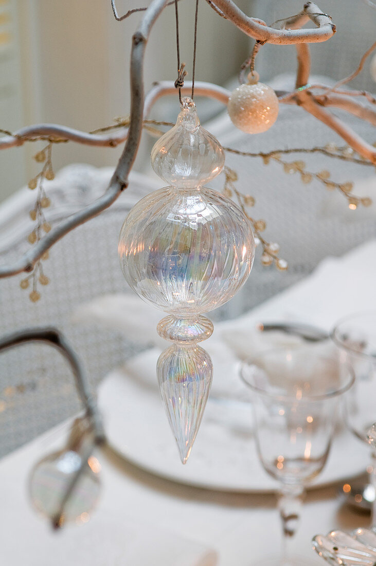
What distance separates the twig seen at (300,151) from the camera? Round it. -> 62 cm.
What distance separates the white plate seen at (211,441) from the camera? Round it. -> 110 cm.
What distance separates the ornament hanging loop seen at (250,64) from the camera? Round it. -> 53 cm.
